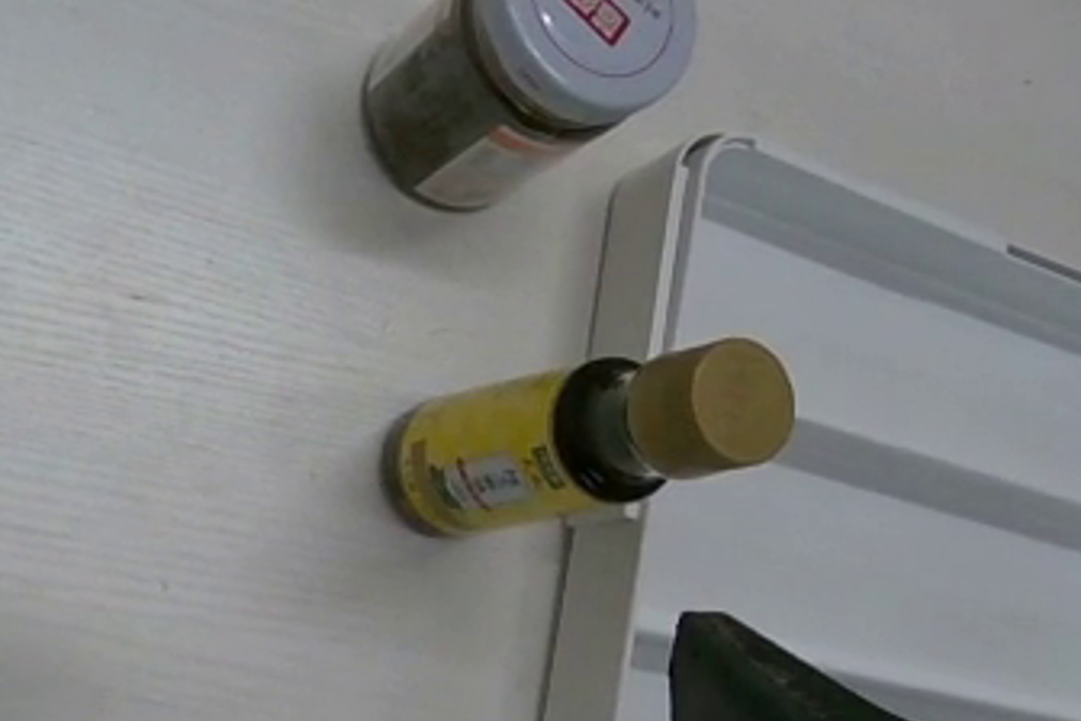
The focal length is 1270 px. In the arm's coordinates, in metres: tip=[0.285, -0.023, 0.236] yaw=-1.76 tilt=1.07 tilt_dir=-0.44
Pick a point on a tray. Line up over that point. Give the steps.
Tray: at (986, 529)
Spot straight below the gripper: (22, 648)
Error right in the picture ~ 0.363 m
Error up in the picture ~ 0.047 m
Picture right, in the arm's axes = (cos(yaw), sin(yaw)) = (cos(-1.76), sin(-1.76)) = (-0.188, -0.982)
Picture up, in the arm's axes = (-sin(yaw), cos(yaw)) = (0.982, -0.188)
Move = error right * picture right + error up * picture up = 0.363 * (-0.188, -0.982) + 0.047 * (0.982, -0.188) = (-0.022, -0.365) m
Target = tip + move = (0.285, -0.023) + (-0.022, -0.365) = (0.263, -0.388) m
Length of the move = sqrt((-0.022)**2 + (-0.365)**2) = 0.366 m
Lined up before the move (within 0.02 m)? 0.366 >= 0.02, so no
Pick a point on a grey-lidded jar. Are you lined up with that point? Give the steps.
Grey-lidded jar: at (564, 30)
Spot straight below the gripper: (22, 648)
Error right in the picture ~ 0.117 m
Error up in the picture ~ 0.159 m
Picture right, in the arm's axes = (cos(yaw), sin(yaw)) = (cos(-1.76), sin(-1.76)) = (-0.188, -0.982)
Picture up, in the arm's axes = (-sin(yaw), cos(yaw)) = (0.982, -0.188)
Move = error right * picture right + error up * picture up = 0.117 * (-0.188, -0.982) + 0.159 * (0.982, -0.188) = (0.134, -0.145) m
Target = tip + move = (0.285, -0.023) + (0.134, -0.145) = (0.419, -0.168) m
Length of the move = sqrt(0.134**2 + (-0.145)**2) = 0.197 m
Lined up (within 0.02 m)? 0.197 >= 0.02, so no
